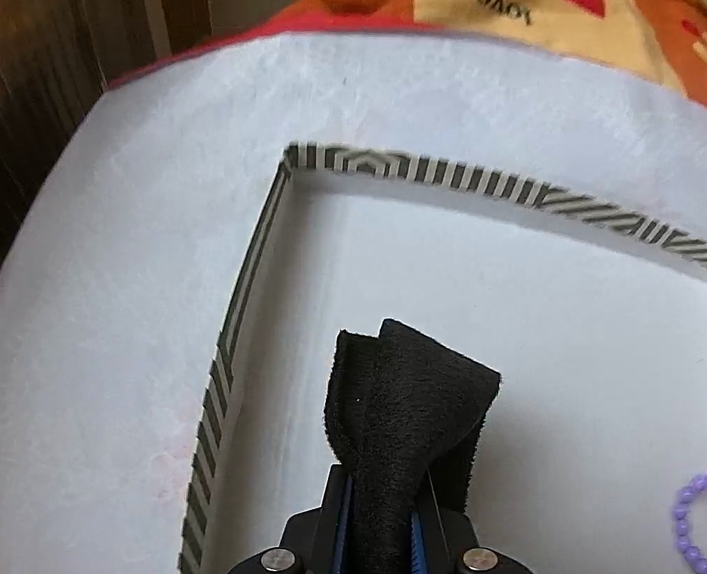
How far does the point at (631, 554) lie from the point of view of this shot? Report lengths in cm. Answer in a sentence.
Its depth is about 14.4 cm.
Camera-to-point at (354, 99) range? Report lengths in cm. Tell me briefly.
Depth: 26.5 cm.
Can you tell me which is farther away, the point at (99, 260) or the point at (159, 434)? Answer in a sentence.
The point at (99, 260) is further.
